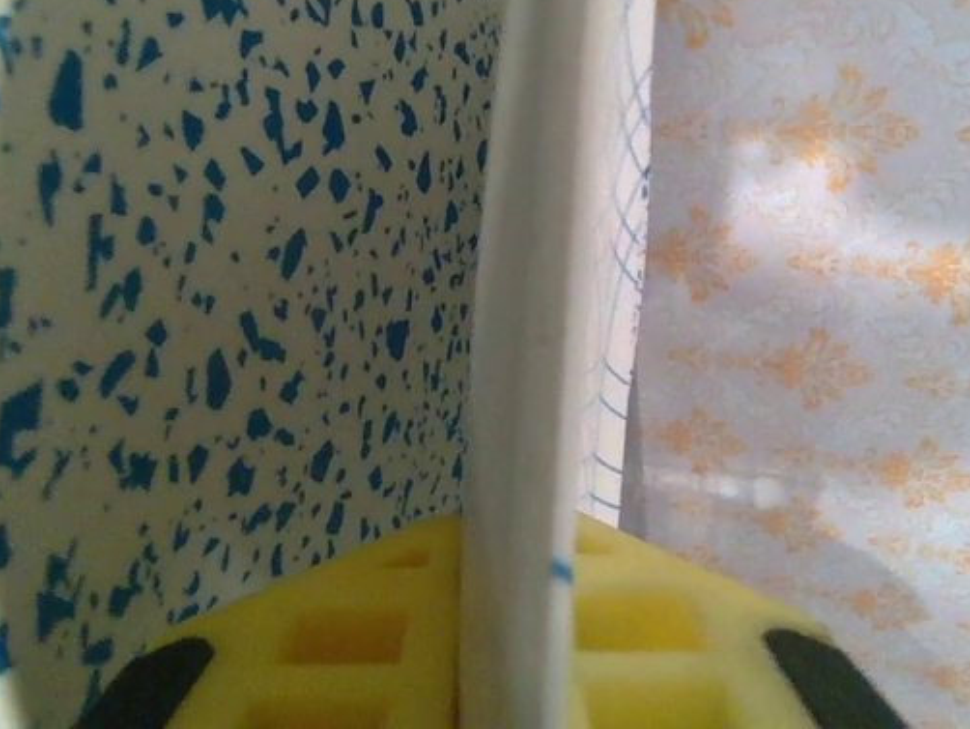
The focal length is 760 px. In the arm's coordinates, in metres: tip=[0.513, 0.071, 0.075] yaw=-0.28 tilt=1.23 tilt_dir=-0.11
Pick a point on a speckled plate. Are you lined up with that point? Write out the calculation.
Speckled plate: pixel (232, 18)
Going straight down, the gripper lands at: (280, 498)
Gap right in the picture ≈ 0.000 m
Gap up in the picture ≈ 0.064 m
Picture right, in the arm's axes = (cos(yaw), sin(yaw)) = (cos(-0.28), sin(-0.28)) = (0.961, -0.276)
Picture up, in the arm's axes = (-sin(yaw), cos(yaw)) = (0.276, 0.961)
Move = gap right * picture right + gap up * picture up = 0.000 * (0.961, -0.276) + 0.064 * (0.276, 0.961) = (0.018, 0.062) m
Goal = tip + move = (0.513, 0.071) + (0.018, 0.062) = (0.531, 0.133) m
Length of the move = sqrt(0.018^2 + 0.062^2) = 0.065 m
Lined up (within 0.02 m)? 0.065 >= 0.02, so no
